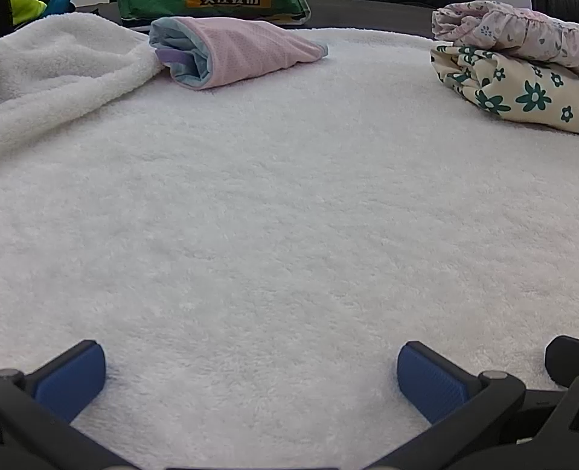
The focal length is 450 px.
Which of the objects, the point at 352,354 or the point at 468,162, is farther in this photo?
the point at 468,162

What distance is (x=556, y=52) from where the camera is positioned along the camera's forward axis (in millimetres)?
325

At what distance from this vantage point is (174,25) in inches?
13.88

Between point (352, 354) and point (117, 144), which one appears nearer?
point (352, 354)

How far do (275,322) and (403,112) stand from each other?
239 millimetres

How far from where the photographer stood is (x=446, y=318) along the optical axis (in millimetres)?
175

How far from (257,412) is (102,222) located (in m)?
0.127

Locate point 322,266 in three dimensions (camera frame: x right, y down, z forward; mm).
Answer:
(14, 14, 195)

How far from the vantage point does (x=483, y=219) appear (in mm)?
234

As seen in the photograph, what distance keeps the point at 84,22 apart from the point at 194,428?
1.390 ft

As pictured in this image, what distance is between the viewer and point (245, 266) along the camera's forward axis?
19.3 cm

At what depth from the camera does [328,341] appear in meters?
0.163

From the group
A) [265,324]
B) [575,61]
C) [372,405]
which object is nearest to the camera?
[372,405]

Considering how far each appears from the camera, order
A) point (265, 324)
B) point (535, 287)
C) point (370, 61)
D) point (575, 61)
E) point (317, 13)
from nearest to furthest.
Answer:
point (265, 324), point (535, 287), point (575, 61), point (370, 61), point (317, 13)

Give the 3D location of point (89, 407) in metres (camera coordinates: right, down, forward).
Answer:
(-0.065, 0.057, 0.131)

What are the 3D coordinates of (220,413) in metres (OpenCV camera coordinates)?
(-0.022, 0.057, 0.136)

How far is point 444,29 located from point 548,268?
27.9 centimetres

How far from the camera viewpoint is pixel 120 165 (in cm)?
25.5

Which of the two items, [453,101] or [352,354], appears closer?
[352,354]

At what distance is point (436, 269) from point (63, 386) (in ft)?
0.525

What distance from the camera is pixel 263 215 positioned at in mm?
222

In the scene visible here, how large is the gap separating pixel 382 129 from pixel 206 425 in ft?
0.810

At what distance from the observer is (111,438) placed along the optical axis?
0.123 meters
